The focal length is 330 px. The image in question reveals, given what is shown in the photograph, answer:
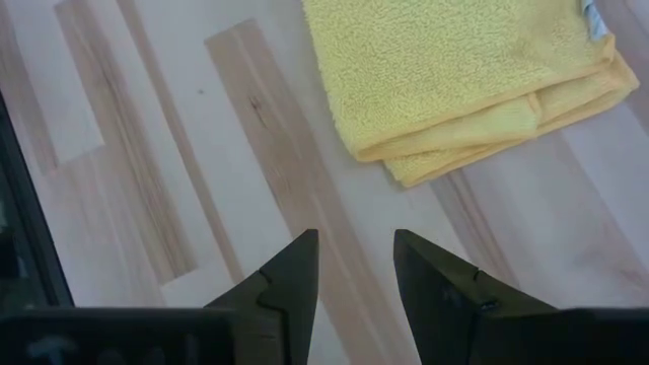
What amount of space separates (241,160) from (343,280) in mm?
97

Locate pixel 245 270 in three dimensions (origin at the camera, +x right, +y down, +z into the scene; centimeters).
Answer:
(-4.9, 5.2, 19.9)

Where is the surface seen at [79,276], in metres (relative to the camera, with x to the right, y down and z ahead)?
(-0.156, 0.058, 0.205)

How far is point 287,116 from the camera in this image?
0.210m

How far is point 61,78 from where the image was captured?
0.224 metres

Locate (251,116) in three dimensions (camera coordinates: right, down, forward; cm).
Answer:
(-4.8, -4.4, 21.2)

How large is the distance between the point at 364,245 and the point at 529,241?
3.80 inches

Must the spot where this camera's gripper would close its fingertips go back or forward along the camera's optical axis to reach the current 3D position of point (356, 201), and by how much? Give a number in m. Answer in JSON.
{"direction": "forward", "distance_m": 0.091}

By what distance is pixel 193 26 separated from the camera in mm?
223

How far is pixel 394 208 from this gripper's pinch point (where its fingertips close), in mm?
95

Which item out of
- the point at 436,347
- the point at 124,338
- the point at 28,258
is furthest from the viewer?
the point at 28,258

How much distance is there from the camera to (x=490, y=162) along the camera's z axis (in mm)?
199

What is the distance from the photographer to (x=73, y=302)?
0.204 meters

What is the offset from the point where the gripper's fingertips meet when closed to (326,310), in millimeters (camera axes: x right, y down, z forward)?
(-11, 56, 84)

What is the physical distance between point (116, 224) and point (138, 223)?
0.015m

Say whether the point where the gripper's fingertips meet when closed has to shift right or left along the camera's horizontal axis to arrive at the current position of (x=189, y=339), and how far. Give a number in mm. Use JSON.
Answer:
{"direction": "left", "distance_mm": 26}

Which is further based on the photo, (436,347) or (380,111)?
(380,111)

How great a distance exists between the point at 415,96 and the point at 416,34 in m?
0.040

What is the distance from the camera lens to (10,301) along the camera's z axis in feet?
0.674

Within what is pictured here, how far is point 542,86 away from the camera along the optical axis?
0.195 meters

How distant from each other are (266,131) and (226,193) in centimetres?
4.6

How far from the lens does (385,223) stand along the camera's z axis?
0.649 ft

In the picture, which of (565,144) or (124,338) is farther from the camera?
(565,144)

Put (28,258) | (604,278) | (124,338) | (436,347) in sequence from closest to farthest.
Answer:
1. (124,338)
2. (436,347)
3. (604,278)
4. (28,258)

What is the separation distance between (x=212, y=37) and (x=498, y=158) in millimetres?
201

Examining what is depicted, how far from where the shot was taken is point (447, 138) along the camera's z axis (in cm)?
19.5
